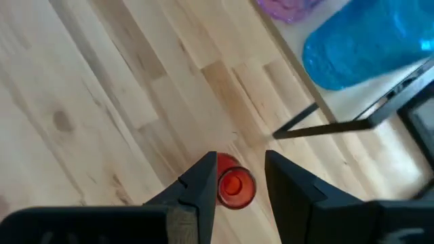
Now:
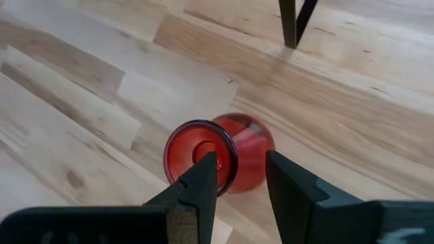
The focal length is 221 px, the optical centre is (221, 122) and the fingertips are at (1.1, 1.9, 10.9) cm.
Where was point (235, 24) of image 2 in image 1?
[255, 102]
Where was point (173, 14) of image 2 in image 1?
[225, 65]
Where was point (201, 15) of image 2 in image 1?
[240, 79]
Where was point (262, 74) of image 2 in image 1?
[253, 141]
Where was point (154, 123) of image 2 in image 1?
[168, 122]
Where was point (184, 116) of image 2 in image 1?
[192, 132]
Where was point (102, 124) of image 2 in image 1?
[122, 95]
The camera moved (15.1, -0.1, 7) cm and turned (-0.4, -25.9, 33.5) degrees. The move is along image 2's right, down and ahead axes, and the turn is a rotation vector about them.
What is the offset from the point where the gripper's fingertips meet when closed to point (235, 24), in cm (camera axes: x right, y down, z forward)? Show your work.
Match in image 1: (255, 102)
Lens distortion: small
Corrected for the turn = (255, 102) rotated by (0.4, 25.9, -33.5) degrees = (345, 47)
Parallax in x = 345 - 235 = 110 px
Pixels from centre = 345 - 221 = 124 px
Depth = (focal length * move right - pixels from centre * move ahead) / parallax = (221 * 15.1 - 124 * 7) / 110 = (3337.1 - 868) / 110 = 2469.1 / 110 = 22.4 cm
Right of the camera = (x - centre x) * depth / focal length = (235 - 221) * 22.4 / 221 = 1.4 cm
Down from the camera = (y - centre y) * depth / focal length = (24 - 122) * 22.4 / 221 = -9.9 cm
Offset = (right, down, depth) - fingertips = (1.4, -9.9, 22.4) - (1.1, 1.9, 10.9) = (0.3, -11.8, 11.5) cm
Is that point where the fingertips would close? no
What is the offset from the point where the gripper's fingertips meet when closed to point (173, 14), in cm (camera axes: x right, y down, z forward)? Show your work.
Match in image 1: (225, 65)
Lens distortion: small
Corrected for the turn = (225, 65) rotated by (0.4, 25.9, -33.5) degrees = (289, 37)
Parallax in x = 289 - 173 = 116 px
Pixels from centre = 289 - 221 = 68 px
Depth = (focal length * move right - pixels from centre * move ahead) / parallax = (221 * 15.1 - 68 * 7) / 116 = (3337.1 - 476) / 116 = 2861.1 / 116 = 24.7 cm
Right of the camera = (x - centre x) * depth / focal length = (173 - 221) * 24.7 / 221 = -5.4 cm
Down from the camera = (y - centre y) * depth / focal length = (14 - 122) * 24.7 / 221 = -12.1 cm
Offset = (right, down, depth) - fingertips = (-5.4, -12.1, 24.7) - (1.1, 1.9, 10.9) = (-6.5, -14.0, 13.8) cm
Is that point where the fingertips would close? no
